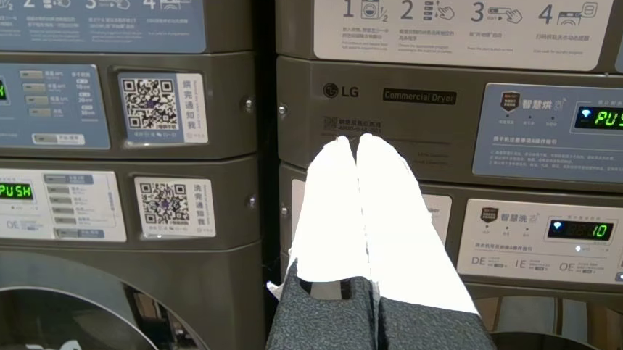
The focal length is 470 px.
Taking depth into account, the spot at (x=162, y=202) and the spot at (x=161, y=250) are 76 mm apart.
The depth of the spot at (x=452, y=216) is 552 mm.
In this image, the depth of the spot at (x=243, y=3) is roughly 529 mm.
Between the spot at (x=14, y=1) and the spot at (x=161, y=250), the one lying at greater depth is the spot at (x=161, y=250).
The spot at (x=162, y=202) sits 617 mm from the camera.
